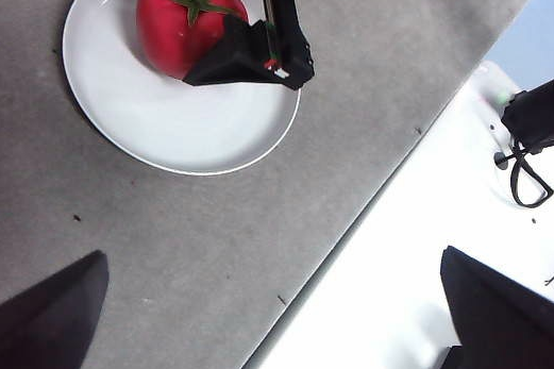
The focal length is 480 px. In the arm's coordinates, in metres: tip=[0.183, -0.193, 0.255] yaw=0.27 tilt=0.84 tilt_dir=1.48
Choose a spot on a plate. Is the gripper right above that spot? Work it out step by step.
Plate: pixel (186, 129)
Going straight down, the gripper lands at: (149, 323)
Error right in the picture ≈ 0.012 m
Error up in the picture ≈ 0.141 m
Picture right, in the arm's axes = (cos(yaw), sin(yaw)) = (cos(0.27), sin(0.27)) = (0.964, 0.267)
Picture up, in the arm's axes = (-sin(yaw), cos(yaw)) = (-0.267, 0.964)
Move = error right · picture right + error up · picture up = 0.012 · (0.964, 0.267) + 0.141 · (-0.267, 0.964) = (-0.026, 0.139) m
Target = tip + move = (0.183, -0.193) + (-0.026, 0.139) = (0.157, -0.054) m
Distance to move = √((-0.026)² + 0.139²) = 0.141 m
Lined up (within 0.02 m)? 0.141 ≥ 0.02, so no
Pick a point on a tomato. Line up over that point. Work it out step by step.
Tomato: pixel (184, 5)
Going straight down, the gripper lands at: (149, 323)
Error right in the picture ≈ -0.008 m (as if seen from straight overhead; perspective puts the point's pixel right of the landing spot)
Error up in the picture ≈ 0.201 m
Picture right, in the arm's axes = (cos(yaw), sin(yaw)) = (cos(0.27), sin(0.27)) = (0.964, 0.267)
Picture up, in the arm's axes = (-sin(yaw), cos(yaw)) = (-0.267, 0.964)
Move = error right · picture right + error up · picture up = -0.008 · (0.964, 0.267) + 0.201 · (-0.267, 0.964) = (-0.061, 0.192) m
Target = tip + move = (0.183, -0.193) + (-0.061, 0.192) = (0.122, -0.001) m
Distance to move = √((-0.061)² + 0.192²) = 0.201 m
Lined up already (within 0.02 m)? 0.201 ≥ 0.02, so no
